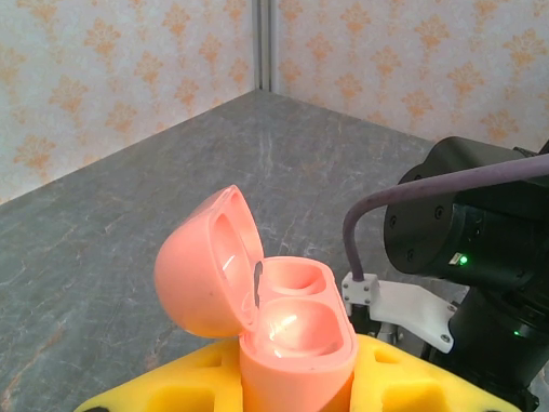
Query: Determine whether the wall at column 111, row 53 is positioned farther from the camera than the open coral charging case at column 284, row 356. Reply YES or NO.
Result: YES.
Query: How far does the surface at column 249, row 168 lie from the point of view of this shot?
Result: 637 millimeters.
Query: Is the surface at column 356, row 311 further away from the camera than the surface at column 271, row 167? Reply YES or NO.
Result: NO.
Query: Are the camera and the surface at column 280, row 346 separated by more than 100 millimeters? Reply YES or NO.
Result: NO.
